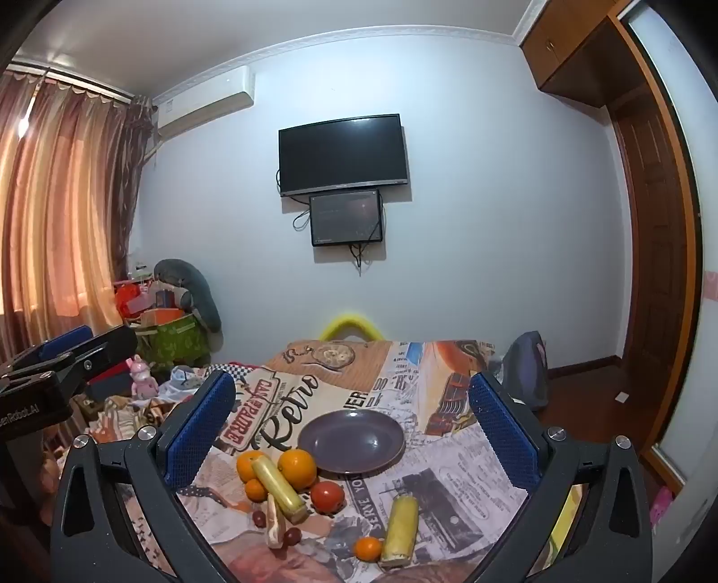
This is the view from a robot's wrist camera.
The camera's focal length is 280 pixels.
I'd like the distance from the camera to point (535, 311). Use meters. 1.468 m.
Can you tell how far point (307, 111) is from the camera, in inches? 57.2 in.
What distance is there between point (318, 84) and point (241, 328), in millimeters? 1697 mm.
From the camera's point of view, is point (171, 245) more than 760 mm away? Yep.
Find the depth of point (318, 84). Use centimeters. 140.9 cm.
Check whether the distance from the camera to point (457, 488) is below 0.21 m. Nope.
